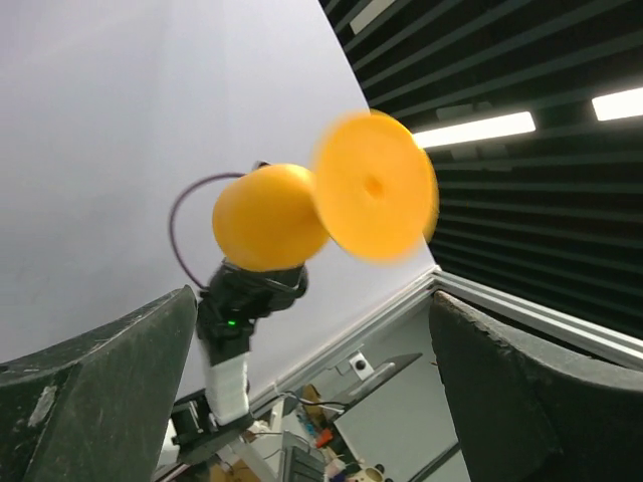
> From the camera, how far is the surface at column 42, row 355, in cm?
8.3 cm
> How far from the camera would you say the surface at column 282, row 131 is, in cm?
80.0 cm
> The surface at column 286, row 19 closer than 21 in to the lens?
nope
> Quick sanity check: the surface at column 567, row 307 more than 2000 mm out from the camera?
yep
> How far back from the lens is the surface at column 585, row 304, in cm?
238.9 cm
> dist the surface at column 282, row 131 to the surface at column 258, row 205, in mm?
517 mm
